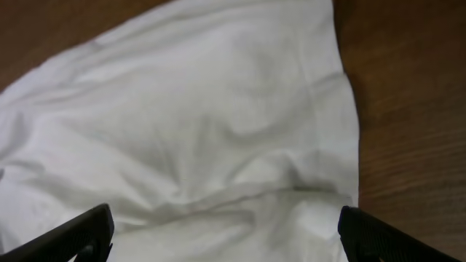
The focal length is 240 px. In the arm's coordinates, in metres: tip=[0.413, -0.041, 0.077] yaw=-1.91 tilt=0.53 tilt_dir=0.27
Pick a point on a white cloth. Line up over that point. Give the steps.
White cloth: pixel (182, 122)
Spot straight below the gripper: (268, 176)
Offset right in the image ≈ -0.074 m
Offset up in the image ≈ 0.042 m
Image right, in the arm's axes = (cos(yaw), sin(yaw)) = (cos(-1.91), sin(-1.91)) = (-0.333, -0.943)
Image up, in the arm's axes = (-sin(yaw), cos(yaw)) = (0.943, -0.333)
Move = offset right × image right + offset up × image up = -0.074 × (-0.333, -0.943) + 0.042 × (0.943, -0.333) = (0.064, 0.056) m
Goal = tip + move = (0.413, -0.041) + (0.064, 0.056) = (0.477, 0.015) m
Length of the move = √(0.064² + 0.056²) = 0.085 m
Lined up before moving (within 0.02 m)? 0.085 ≥ 0.02, so no
